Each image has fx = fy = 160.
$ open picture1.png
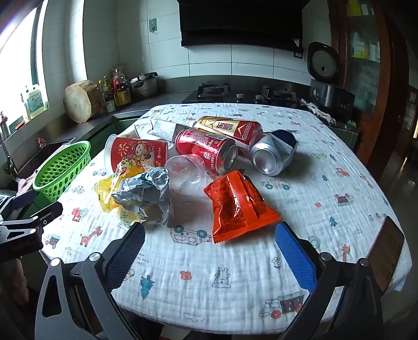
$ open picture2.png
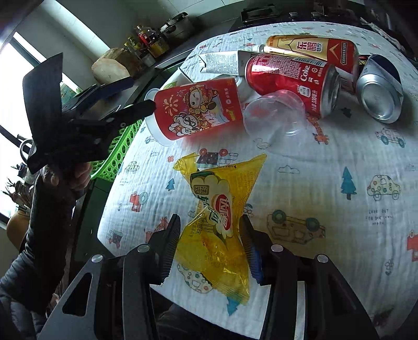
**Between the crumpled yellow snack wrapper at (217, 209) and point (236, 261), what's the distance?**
4.4 cm

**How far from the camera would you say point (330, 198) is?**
11.4 cm

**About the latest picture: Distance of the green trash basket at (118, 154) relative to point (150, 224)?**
25.2 cm

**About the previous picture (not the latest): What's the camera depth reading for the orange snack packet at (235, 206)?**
20.1 cm

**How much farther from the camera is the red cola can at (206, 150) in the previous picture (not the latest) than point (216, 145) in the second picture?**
5.6 cm

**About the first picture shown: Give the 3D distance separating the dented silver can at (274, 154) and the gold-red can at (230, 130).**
10.6 cm

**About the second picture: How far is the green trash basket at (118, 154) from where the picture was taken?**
36.1 cm

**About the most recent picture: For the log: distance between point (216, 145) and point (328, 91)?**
14.9 cm

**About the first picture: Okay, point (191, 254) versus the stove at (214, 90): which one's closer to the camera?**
Point (191, 254)

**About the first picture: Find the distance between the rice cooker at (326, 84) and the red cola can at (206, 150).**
90.9 cm

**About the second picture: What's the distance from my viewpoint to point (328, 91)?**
10.2 cm

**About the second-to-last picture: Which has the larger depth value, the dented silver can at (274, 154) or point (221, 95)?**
Point (221, 95)

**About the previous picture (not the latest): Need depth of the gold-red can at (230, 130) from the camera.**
30.6 cm

